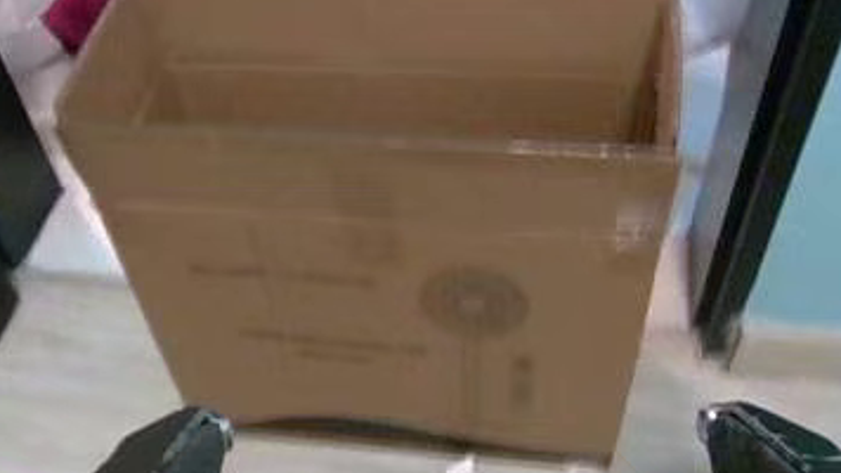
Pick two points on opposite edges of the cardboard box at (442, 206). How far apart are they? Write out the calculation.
Real size ≈ 39.2 cm
Endpoints: (96, 200), (667, 210)
Size in pixels = √((667 - 96)² + (210 - 200)²) = 571 px
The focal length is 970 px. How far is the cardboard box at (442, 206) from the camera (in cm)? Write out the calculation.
Distance from the camera = focal length × real size / size in pixels = 970 × 39.2 / 571 = 66.6 cm
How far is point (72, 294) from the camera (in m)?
1.071
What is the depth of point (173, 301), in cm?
77.1
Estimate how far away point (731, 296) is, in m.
0.895
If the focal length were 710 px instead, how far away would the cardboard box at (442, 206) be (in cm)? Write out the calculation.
Distance from the camera = focal length × real size / size in pixels = 710 × 39.2 / 571 = 48.7 cm
